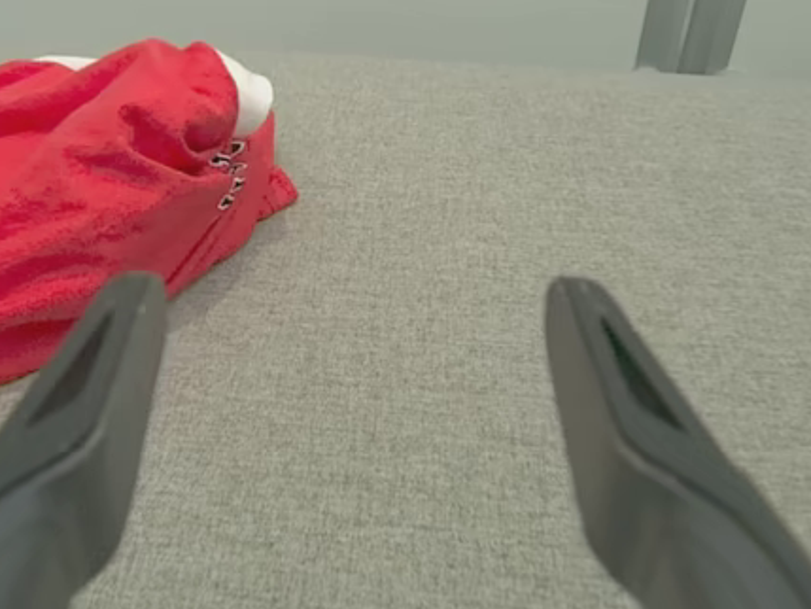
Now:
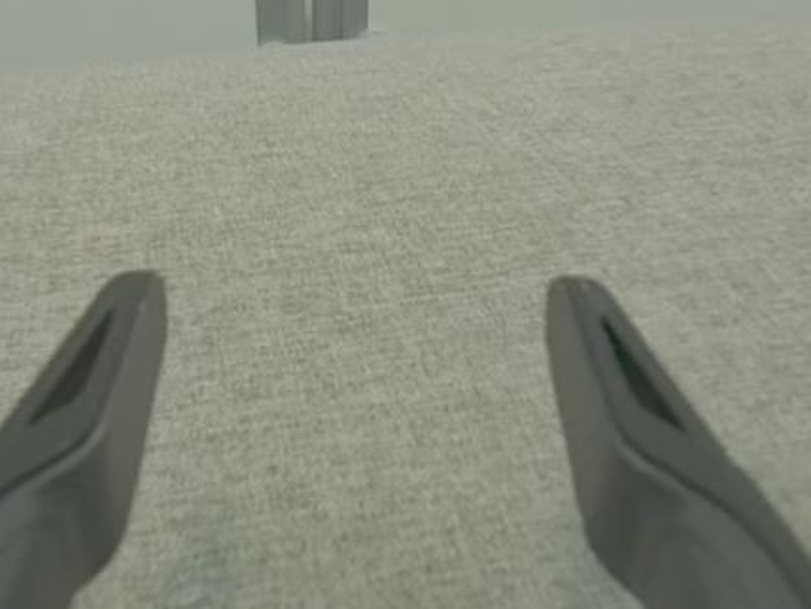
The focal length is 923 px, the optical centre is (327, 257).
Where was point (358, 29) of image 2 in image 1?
[717, 68]
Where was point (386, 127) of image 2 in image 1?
[797, 136]
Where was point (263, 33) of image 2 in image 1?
[640, 59]
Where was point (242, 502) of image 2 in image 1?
[739, 283]
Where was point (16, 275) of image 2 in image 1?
[601, 174]
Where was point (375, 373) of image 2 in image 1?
[801, 249]
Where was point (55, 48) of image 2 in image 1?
[476, 44]
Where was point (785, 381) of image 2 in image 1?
out of view
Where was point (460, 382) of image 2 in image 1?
out of view
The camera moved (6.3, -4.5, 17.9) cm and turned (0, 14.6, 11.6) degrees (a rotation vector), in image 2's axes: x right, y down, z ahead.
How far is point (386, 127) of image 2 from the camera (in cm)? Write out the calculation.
Same point in image 1: (797, 136)
Lens distortion: small
Without the rotation = (797, 136) rotated by (0, -14.6, -11.6) degrees = (501, 84)
Disparity in x = 501 − 386 = 115 px
Pixels from centre = 501 − 327 = 174 px
Depth = (focal length × move right − pixels from centre × move ahead) / disparity = (923 × 6.3 − 174 × 17.9) / 115 = (5814.9 − 3114.6) / 115 = 2700.3 / 115 = 23.5 cm
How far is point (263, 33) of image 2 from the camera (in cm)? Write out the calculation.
Same point in image 1: (640, 59)
Lens distortion: small
Without the rotation = (640, 59) rotated by (0, -14.6, -11.6) degrees = (352, 35)
Disparity in x = 352 − 263 = 89 px
Pixels from centre = 352 − 327 = 25 px
Depth = (focal length × move right − pixels from centre × move ahead) / disparity = (923 × 6.3 − 25 × 17.9) / 89 = (5814.9 − 447.5) / 89 = 5367.4 / 89 = 60.3 cm
